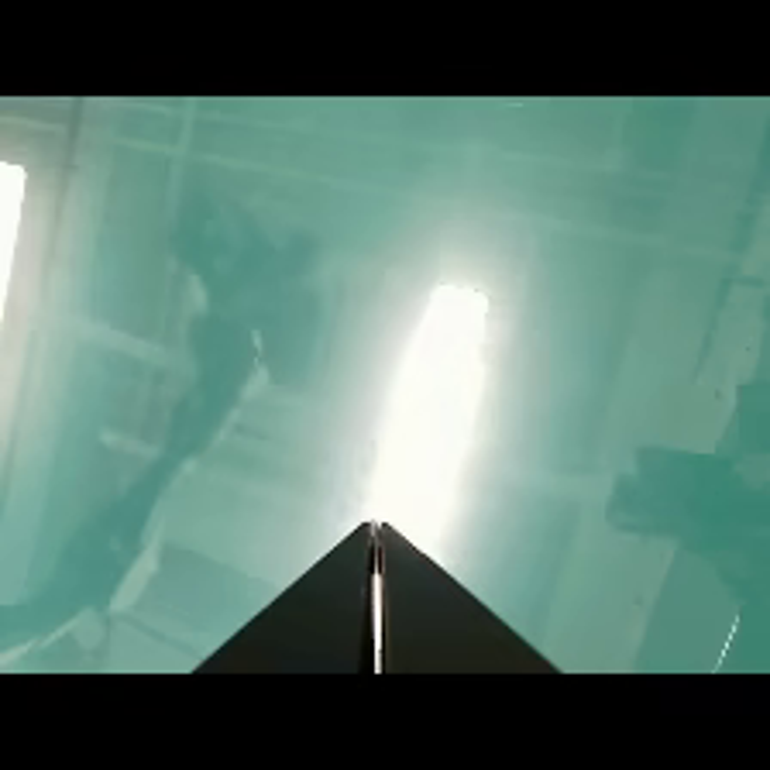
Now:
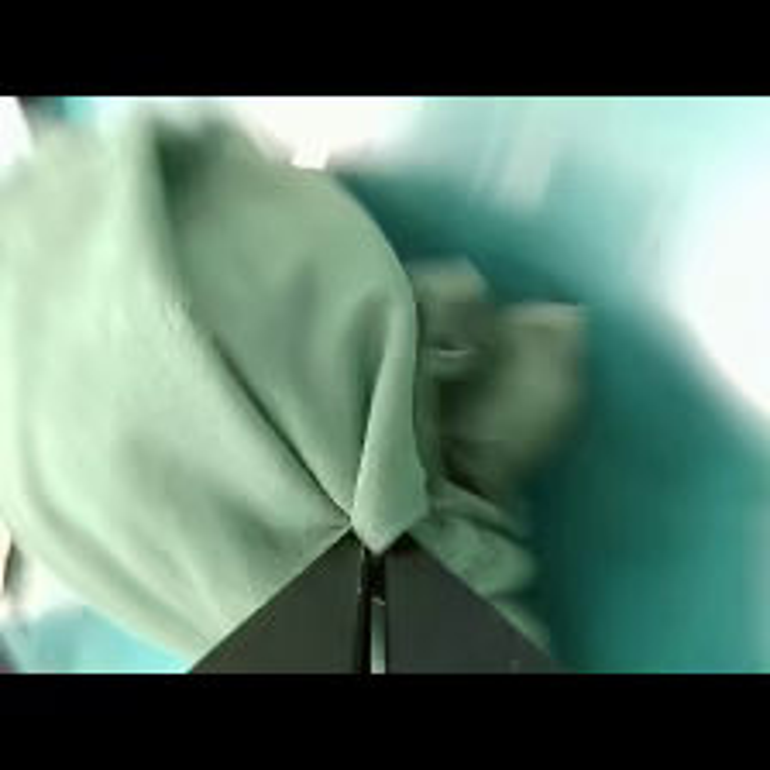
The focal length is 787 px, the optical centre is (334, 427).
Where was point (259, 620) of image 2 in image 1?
on the gripper
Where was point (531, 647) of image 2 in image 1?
on the gripper
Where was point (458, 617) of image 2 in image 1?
on the gripper
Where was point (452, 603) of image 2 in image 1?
on the gripper
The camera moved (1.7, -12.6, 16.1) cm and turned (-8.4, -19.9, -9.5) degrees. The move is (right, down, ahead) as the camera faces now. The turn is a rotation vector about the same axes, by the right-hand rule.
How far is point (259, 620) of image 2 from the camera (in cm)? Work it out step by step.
Match in image 1: it moves with the camera, so can't triangulate
Estimated depth ≈ 11.8 cm
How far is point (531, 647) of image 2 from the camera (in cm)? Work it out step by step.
Match in image 1: it moves with the camera, so can't triangulate
Estimated depth ≈ 11.4 cm
